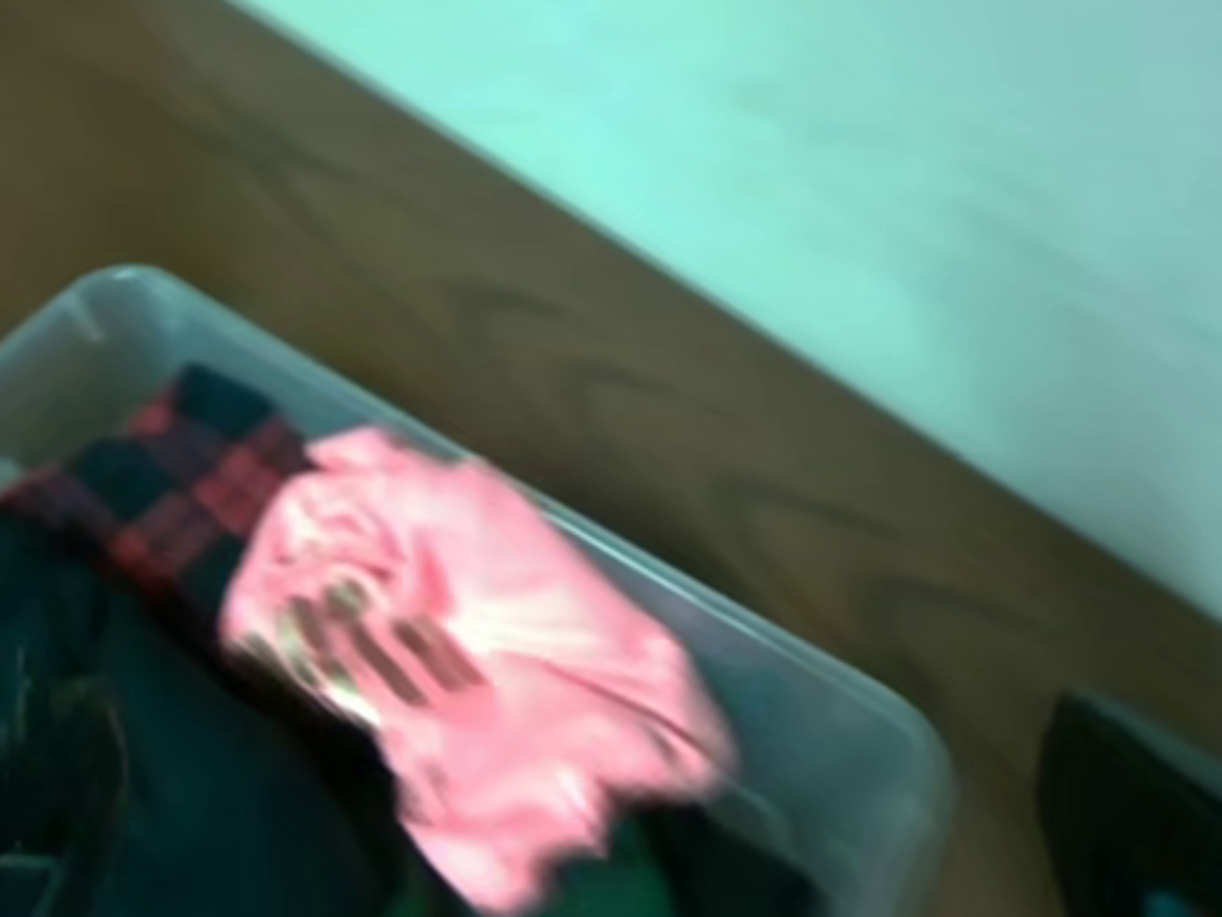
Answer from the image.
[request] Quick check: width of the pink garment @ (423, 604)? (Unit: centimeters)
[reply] 9.6 cm
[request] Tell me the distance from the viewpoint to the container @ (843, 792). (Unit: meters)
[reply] 0.336 m
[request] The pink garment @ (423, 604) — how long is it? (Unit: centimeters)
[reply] 16.8 cm
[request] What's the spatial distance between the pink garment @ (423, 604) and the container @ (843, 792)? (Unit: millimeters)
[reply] 168 mm
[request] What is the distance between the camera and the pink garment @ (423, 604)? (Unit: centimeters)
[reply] 34.2 cm
